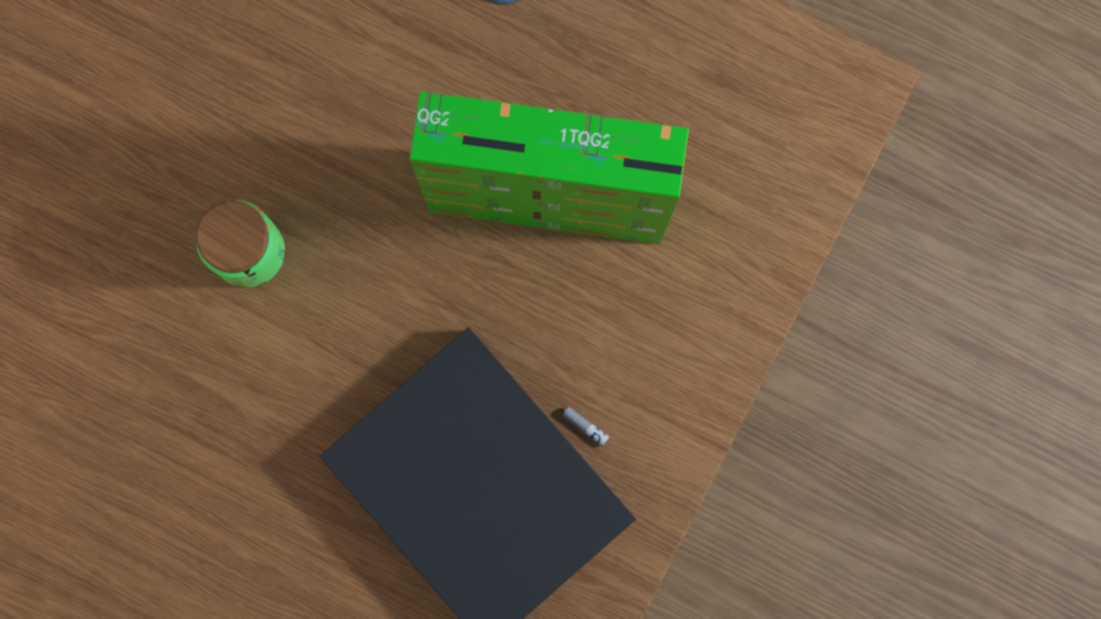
(1) Can you estimate how far point [456, 84] is from the battery at [585, 426]?
Solution: Approx. 0.32 metres.
(2) Depth reading at the battery at [585, 426]?
Solution: Approx. 1.98 metres.
(3) please estimate depth for the jar at [240, 243]
Solution: Approx. 1.89 metres.
(4) Next, the distance between the jar at [240, 243] and the box at [547, 167].
Solution: Approx. 0.32 metres.
(5) From the camera's point of view, is the box at [547, 167] more than 3 metres away? Return a boolean.
Solution: False
